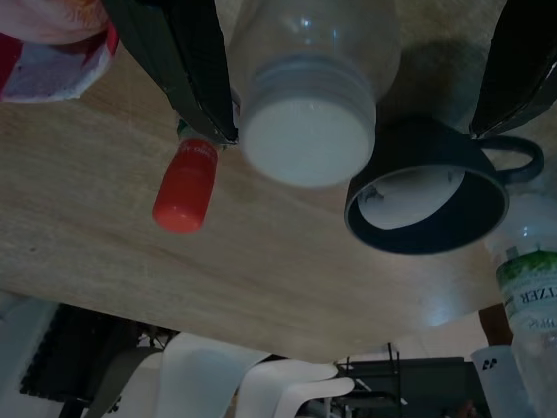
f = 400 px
I want to know how far the white cap at pixel (x=307, y=112) is from the camera. Reply in plain English.
The range from the camera to the white cap at pixel (x=307, y=112) is 9.8 centimeters.
How much jaw opening does the white cap at pixel (x=307, y=112) require? Reply in plain English.
To grasp the white cap at pixel (x=307, y=112), the gripper must open about 3.5 centimeters.
